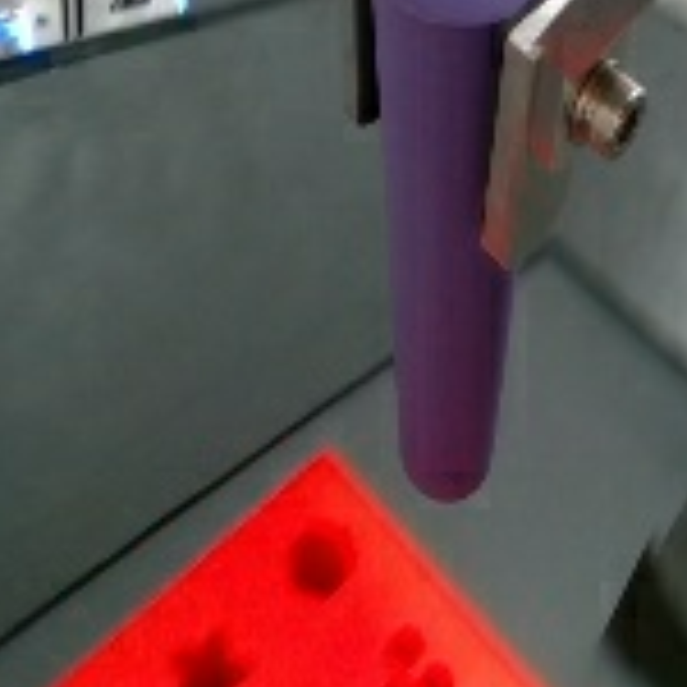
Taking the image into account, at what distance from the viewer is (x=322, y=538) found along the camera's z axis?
399mm

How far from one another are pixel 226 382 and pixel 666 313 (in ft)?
1.227

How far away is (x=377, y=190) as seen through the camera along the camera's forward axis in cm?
53.9

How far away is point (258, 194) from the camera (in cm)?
48.4

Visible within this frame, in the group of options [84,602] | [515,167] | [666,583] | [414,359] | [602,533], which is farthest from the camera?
[602,533]

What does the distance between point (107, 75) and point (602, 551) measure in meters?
0.387

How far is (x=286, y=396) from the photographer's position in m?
0.492

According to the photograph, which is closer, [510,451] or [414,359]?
[414,359]

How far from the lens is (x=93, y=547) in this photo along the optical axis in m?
0.419

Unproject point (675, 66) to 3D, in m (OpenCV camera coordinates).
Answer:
(0.306, -0.192, 0.628)

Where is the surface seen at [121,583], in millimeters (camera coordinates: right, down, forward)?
(-125, 102, 422)

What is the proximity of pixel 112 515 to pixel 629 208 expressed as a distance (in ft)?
1.532

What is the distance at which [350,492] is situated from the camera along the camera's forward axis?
0.412 metres

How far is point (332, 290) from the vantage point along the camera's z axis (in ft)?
1.687

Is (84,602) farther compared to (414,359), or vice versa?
(84,602)

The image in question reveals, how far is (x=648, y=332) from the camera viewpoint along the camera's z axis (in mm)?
601

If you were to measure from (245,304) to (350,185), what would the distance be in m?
0.109

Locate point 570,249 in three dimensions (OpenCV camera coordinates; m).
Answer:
(0.208, -0.065, 0.642)

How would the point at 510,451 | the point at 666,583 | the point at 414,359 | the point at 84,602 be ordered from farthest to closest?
the point at 510,451
the point at 84,602
the point at 666,583
the point at 414,359

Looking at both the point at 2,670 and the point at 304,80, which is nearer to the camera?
the point at 2,670

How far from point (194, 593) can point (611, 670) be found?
246mm

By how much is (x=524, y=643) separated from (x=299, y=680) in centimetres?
15.2

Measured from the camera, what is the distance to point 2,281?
39.6 cm
